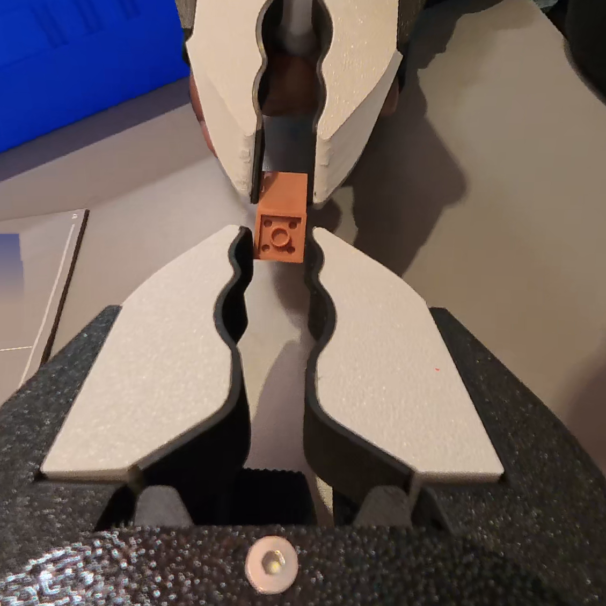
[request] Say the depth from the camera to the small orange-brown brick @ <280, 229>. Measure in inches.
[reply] 5.3 in
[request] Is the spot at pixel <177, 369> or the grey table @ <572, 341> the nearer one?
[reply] the spot at pixel <177, 369>
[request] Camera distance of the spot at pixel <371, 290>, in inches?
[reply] 3.9 in
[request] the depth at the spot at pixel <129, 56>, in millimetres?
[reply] 262 mm
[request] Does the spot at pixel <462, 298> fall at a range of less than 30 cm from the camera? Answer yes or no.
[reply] yes
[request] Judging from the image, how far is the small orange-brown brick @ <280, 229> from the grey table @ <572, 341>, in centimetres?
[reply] 12.3 cm
